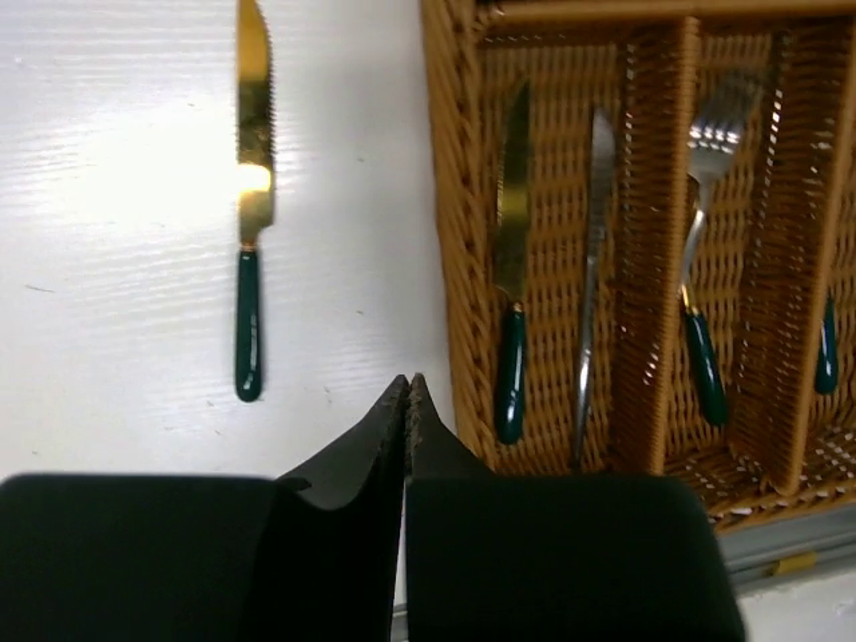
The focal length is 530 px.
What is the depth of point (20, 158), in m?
0.23
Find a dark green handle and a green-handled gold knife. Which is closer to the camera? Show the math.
Dark green handle: at (510, 404), depth ≈ 29.5 cm
Green-handled gold knife: at (254, 43), depth ≈ 23.0 cm
Compare the depths: 23.0 < 29.5
Answer: green-handled gold knife
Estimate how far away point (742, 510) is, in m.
0.31
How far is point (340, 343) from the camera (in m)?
0.28
